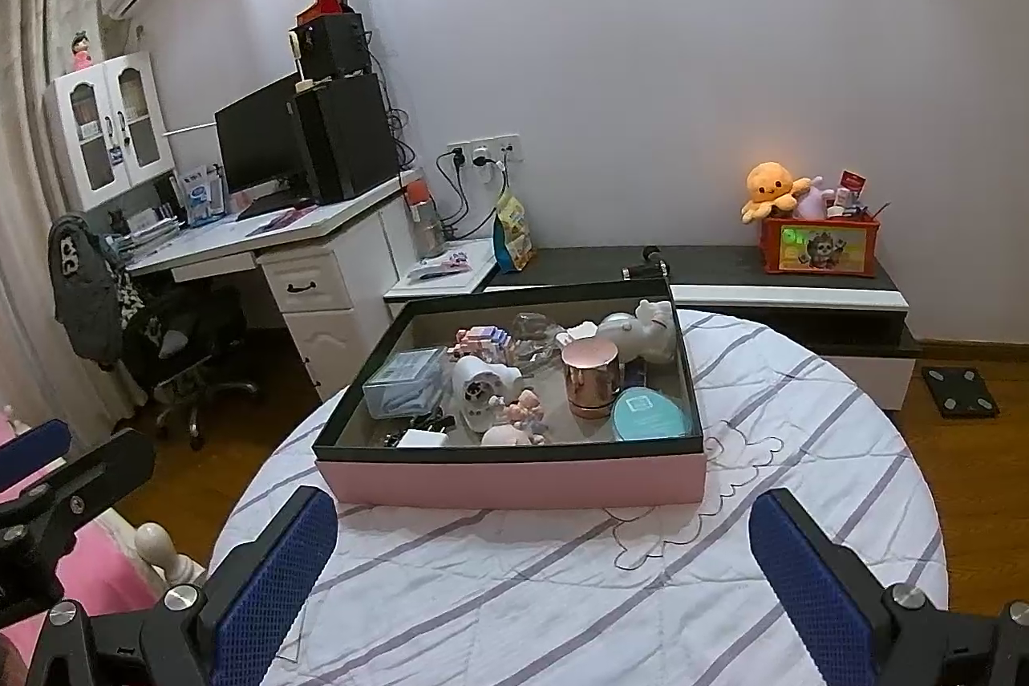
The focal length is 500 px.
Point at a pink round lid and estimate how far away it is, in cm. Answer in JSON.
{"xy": [596, 351], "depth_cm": 39.4}
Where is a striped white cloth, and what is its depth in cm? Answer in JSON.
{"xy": [484, 677], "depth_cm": 23.2}
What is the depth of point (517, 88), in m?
1.36
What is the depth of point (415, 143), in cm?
154.6
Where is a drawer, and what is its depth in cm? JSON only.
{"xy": [306, 282], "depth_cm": 128.7}
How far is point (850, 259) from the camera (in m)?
1.14
